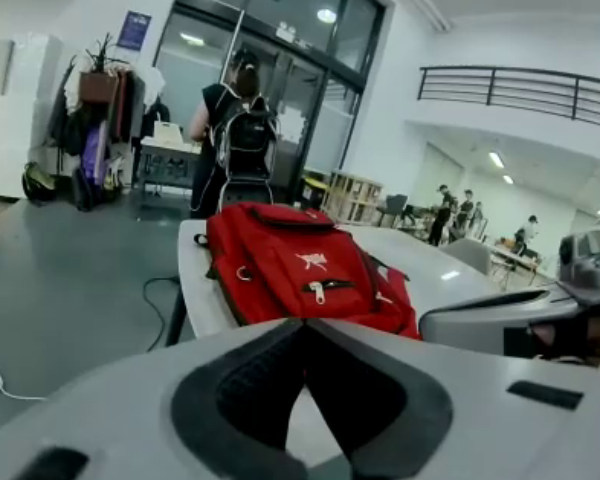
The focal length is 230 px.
Give a pixel on a backpack, and its distance along the optical axis in m.
(240, 132), 1.04 meters
